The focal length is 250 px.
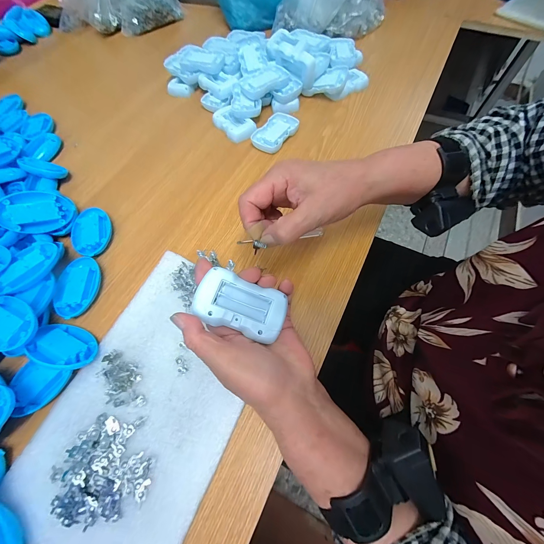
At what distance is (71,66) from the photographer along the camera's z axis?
2.234 feet

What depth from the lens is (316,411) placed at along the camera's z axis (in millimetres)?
210

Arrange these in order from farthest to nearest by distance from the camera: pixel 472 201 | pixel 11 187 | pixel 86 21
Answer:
pixel 86 21
pixel 11 187
pixel 472 201

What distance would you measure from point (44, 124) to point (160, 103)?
0.228 metres

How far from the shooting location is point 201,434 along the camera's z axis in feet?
0.838

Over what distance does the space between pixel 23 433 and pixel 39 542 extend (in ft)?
0.339

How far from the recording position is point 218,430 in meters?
0.256

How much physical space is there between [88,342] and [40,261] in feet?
0.390

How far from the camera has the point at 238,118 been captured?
0.476 metres

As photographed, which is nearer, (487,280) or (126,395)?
(487,280)

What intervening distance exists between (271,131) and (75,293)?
1.315 ft

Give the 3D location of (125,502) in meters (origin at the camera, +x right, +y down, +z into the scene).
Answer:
(-0.137, 0.216, 0.235)

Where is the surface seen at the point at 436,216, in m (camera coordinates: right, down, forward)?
(0.169, -0.057, 0.258)

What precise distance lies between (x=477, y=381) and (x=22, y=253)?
522 mm

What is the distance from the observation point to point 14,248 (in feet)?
1.166

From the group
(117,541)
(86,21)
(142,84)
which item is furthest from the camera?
(86,21)

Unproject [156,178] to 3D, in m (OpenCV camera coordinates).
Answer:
(-0.205, -0.165, 0.444)

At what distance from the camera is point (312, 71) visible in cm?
47.1

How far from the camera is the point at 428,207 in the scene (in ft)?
0.881

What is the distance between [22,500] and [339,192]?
0.415 meters

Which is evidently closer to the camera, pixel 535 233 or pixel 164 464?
pixel 535 233

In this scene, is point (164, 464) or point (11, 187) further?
point (11, 187)

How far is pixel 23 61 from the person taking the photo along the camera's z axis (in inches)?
27.08
